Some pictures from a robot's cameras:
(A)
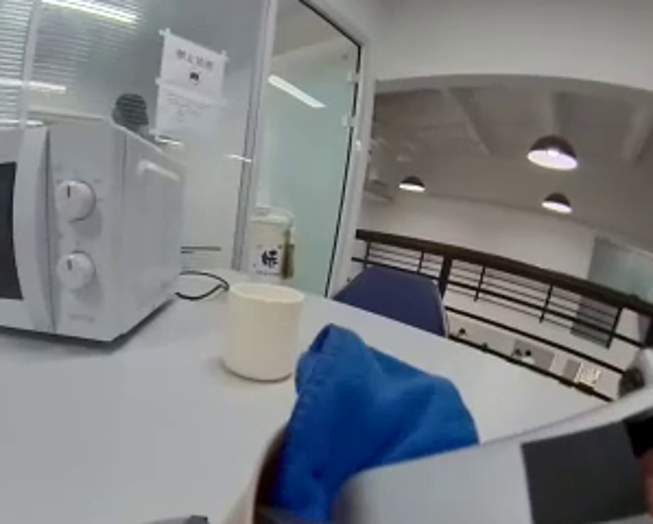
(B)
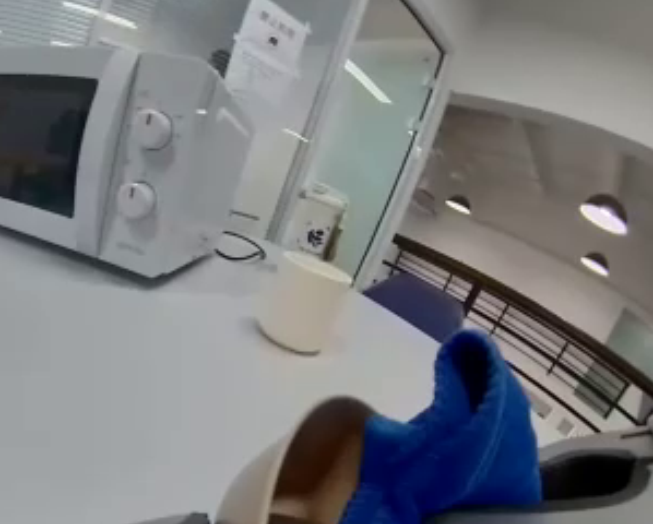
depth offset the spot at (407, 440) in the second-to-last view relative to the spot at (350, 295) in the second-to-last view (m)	-1.14
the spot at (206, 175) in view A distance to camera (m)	1.51
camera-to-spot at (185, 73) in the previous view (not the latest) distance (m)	1.27
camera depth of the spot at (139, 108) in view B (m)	0.30
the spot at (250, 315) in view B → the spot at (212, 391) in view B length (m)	0.18
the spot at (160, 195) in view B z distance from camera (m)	0.32
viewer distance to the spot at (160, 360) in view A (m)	0.32
